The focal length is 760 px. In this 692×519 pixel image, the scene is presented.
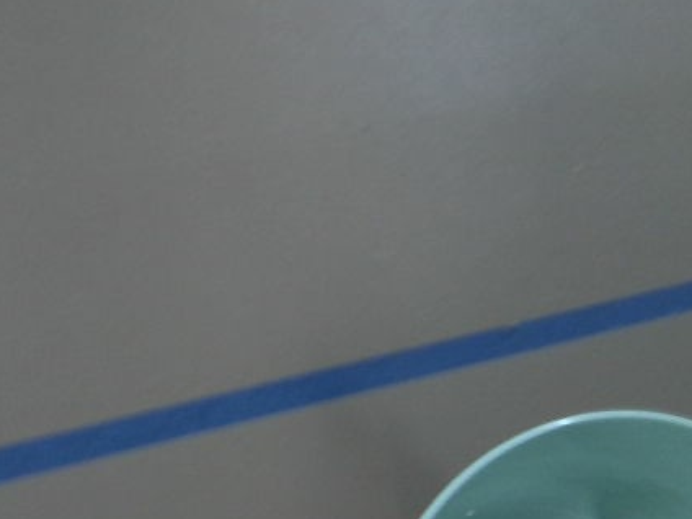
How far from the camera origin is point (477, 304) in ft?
0.953

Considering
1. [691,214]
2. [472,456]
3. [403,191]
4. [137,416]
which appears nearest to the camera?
[137,416]

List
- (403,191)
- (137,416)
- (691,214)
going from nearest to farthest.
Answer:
1. (137,416)
2. (403,191)
3. (691,214)

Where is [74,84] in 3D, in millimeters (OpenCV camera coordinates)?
(-99, -64, 275)

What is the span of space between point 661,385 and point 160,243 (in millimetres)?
199

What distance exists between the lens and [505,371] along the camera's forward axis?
28.5cm

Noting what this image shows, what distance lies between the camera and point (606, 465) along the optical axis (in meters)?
0.204

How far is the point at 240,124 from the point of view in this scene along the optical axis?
0.288 m

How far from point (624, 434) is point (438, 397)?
0.090m

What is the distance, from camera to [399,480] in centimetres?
26.4

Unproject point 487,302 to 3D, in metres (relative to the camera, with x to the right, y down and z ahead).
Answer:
(0.054, 0.017, 0.291)

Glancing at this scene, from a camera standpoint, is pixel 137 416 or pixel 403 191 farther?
pixel 403 191

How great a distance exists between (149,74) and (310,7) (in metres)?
0.073

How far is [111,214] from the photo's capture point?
265mm

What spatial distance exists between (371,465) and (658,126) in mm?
194

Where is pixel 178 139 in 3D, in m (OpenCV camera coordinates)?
(-0.062, -0.044, 0.279)

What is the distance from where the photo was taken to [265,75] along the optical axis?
29.6 centimetres

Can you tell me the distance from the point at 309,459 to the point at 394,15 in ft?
0.600

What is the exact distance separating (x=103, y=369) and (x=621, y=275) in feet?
0.665

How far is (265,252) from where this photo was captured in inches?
10.83

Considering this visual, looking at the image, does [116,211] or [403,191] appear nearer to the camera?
[116,211]

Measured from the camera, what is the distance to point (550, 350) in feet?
0.960

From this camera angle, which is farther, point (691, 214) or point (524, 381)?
point (691, 214)
